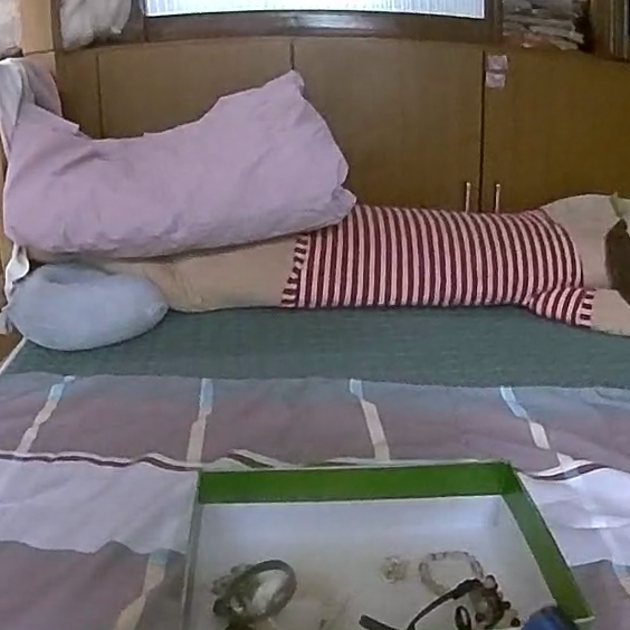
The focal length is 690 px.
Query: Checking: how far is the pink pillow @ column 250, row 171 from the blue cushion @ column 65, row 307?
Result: 0.345 m
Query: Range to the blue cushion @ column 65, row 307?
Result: 0.992 m
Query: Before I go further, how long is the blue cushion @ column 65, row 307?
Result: 0.250 m
